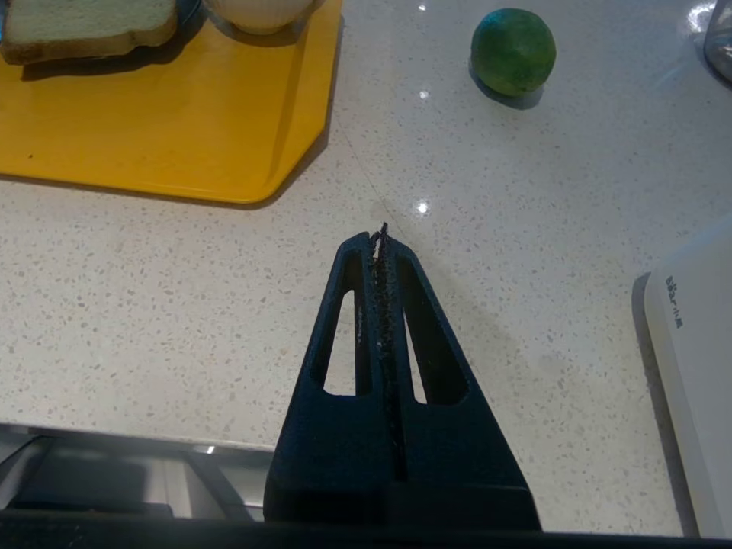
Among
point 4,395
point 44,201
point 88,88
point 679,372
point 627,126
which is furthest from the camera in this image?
point 627,126

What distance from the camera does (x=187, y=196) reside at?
1.128 ft

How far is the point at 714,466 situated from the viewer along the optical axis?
0.275m

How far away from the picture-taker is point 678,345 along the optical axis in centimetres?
30.5

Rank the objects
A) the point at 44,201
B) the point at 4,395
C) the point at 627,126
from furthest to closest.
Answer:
the point at 627,126, the point at 44,201, the point at 4,395

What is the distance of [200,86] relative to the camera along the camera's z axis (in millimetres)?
411

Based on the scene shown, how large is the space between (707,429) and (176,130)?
40.6 centimetres

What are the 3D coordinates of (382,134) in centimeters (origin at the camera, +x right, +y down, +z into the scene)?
(1.3, -11.5, 40.8)

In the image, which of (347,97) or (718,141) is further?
(718,141)

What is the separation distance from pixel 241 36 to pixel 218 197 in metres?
0.193

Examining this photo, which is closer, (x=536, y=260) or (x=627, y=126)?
(x=536, y=260)

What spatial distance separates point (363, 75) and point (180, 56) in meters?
0.163

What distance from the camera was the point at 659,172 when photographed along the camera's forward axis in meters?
0.431

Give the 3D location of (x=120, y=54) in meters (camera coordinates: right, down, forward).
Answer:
(-0.200, -0.180, 0.388)

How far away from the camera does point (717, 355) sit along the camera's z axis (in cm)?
28.0

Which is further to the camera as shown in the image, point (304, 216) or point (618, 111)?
point (618, 111)

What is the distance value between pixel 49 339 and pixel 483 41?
39.9 cm

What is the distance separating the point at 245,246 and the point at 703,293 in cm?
28.2

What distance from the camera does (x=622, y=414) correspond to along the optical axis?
0.326 metres

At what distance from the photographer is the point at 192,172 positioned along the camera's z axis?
0.367 m

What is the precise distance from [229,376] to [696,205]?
0.391 metres

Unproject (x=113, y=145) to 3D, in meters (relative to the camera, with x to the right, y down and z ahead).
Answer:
(-0.196, -0.101, 0.369)

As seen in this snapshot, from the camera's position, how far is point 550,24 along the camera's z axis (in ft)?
1.639
